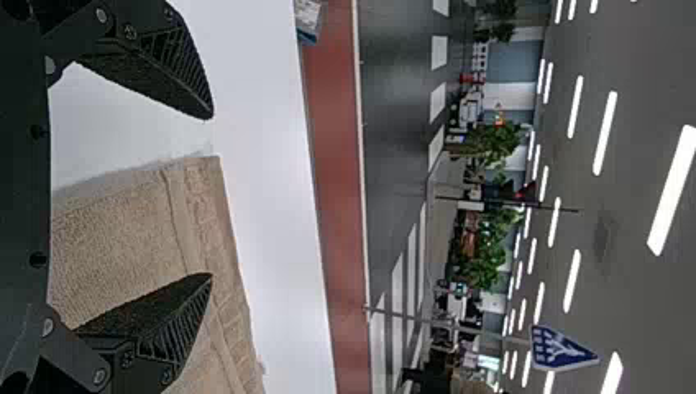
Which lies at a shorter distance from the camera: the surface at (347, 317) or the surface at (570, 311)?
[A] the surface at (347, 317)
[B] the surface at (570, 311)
A
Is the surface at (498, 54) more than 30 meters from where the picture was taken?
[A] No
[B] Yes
A
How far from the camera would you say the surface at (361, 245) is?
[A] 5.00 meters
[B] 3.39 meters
B
